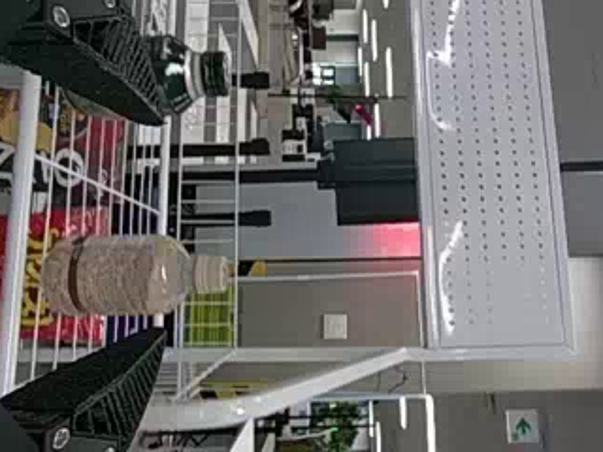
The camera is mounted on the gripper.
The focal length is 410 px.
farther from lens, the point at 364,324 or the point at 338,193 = The point at 364,324
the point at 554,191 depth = 0.52 m
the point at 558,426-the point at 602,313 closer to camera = The point at 602,313
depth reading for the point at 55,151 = 0.53 m
